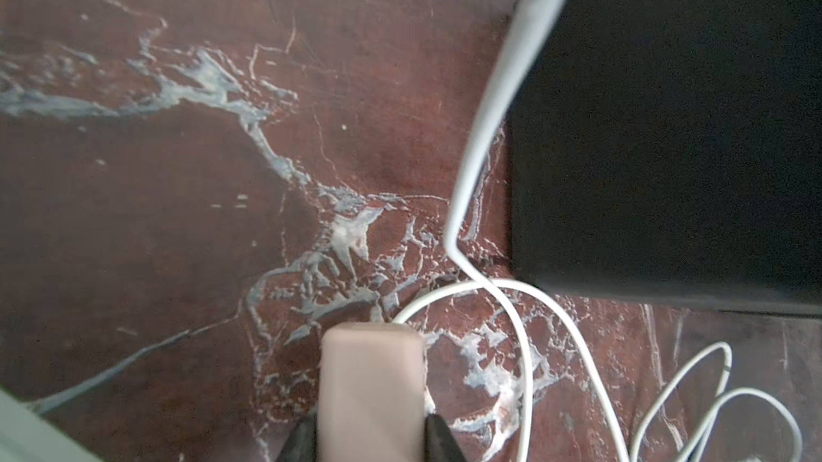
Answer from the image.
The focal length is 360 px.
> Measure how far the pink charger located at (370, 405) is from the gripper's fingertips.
About 1.5 cm.
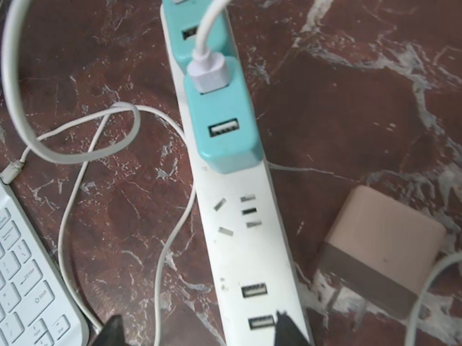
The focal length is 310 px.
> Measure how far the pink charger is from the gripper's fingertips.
About 9.6 cm.
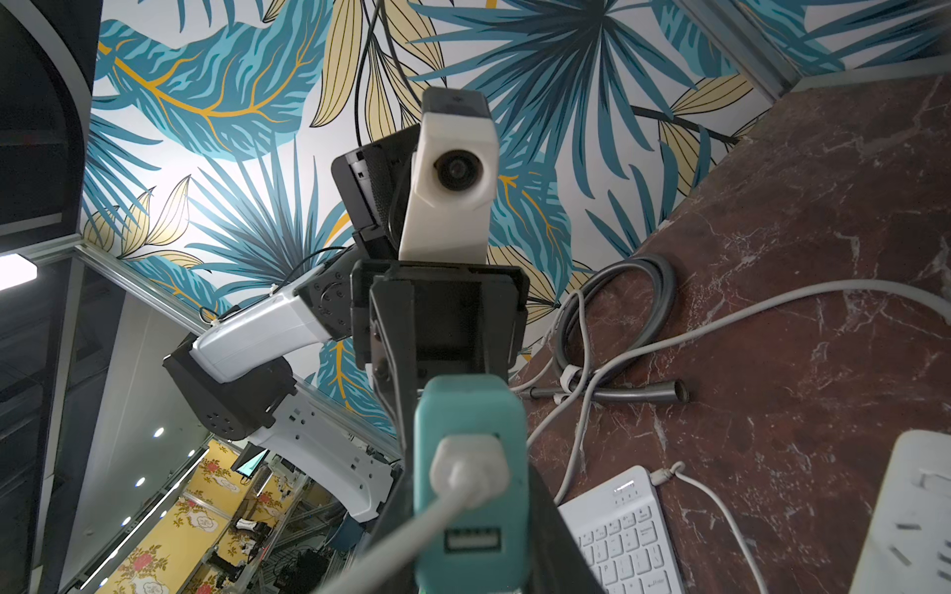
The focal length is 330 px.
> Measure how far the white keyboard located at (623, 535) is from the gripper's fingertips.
About 29.3 cm.
